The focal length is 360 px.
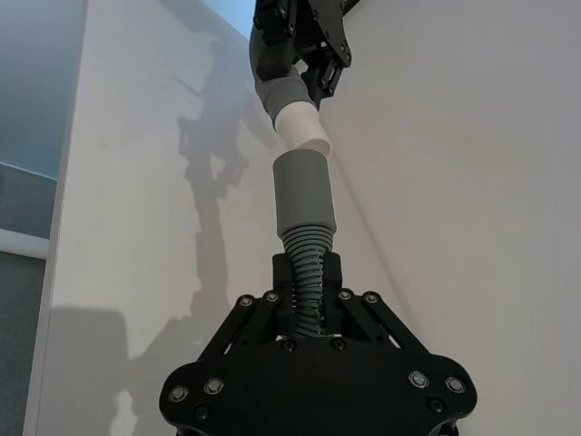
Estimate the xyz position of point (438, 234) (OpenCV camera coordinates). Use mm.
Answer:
(239, 28, 581)

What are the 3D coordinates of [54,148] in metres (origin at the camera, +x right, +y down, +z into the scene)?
(-0.740, -0.216, 1.102)

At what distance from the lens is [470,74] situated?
1.970ft

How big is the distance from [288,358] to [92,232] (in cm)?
21.4

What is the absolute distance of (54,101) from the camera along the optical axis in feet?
3.161

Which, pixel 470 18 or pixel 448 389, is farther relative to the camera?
pixel 470 18

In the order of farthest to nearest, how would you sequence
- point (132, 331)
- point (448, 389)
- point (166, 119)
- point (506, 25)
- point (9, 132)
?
point (9, 132) → point (506, 25) → point (166, 119) → point (132, 331) → point (448, 389)

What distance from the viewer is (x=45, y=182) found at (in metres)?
1.189

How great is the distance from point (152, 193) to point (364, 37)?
690 mm

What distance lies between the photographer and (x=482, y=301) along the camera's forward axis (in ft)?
1.686

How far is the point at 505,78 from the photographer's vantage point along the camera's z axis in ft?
1.823

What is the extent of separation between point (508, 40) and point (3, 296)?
1.261 m

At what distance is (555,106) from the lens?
1.622 feet

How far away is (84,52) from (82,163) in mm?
156

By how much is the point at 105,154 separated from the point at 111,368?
0.606 ft

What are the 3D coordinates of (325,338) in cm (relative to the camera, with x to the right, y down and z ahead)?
(1.1, 4.2, 12.4)

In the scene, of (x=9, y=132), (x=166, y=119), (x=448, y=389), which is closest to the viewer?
(x=448, y=389)

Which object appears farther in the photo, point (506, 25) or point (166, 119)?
point (506, 25)

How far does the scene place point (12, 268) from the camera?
0.976 m

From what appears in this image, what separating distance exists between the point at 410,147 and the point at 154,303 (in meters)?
0.541

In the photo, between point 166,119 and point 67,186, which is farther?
point 166,119

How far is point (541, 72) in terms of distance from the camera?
52.0 centimetres

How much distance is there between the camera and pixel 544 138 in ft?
1.625
